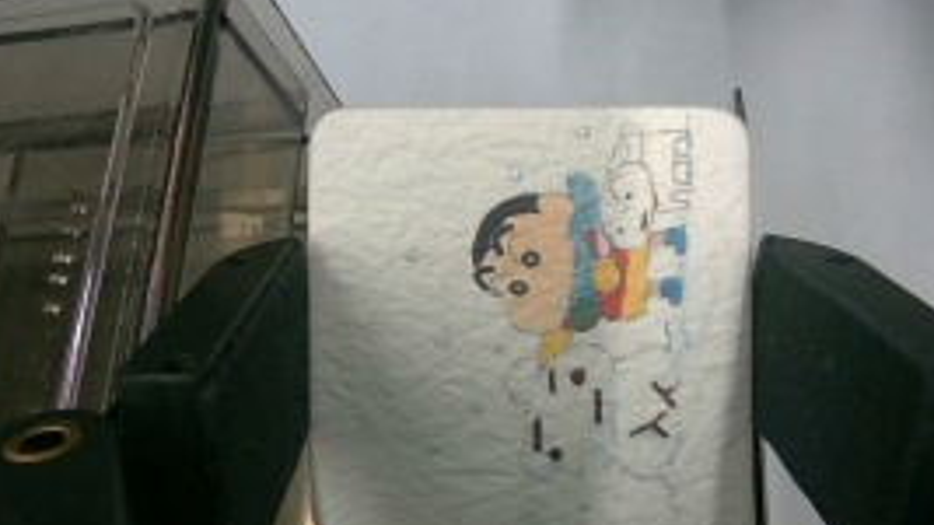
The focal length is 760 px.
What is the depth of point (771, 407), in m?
0.094
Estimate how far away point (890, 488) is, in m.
0.073
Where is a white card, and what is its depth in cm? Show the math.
Position in the image: (529, 246)
Opposite edges: (313, 329), (746, 329)
Span in pixels = 746 - 313 = 433 px
Real span ~ 5.6 cm
Distance from the camera = focal length * real span / span in pixels = 760 * 5.6 / 433 = 9.8 cm
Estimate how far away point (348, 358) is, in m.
0.098
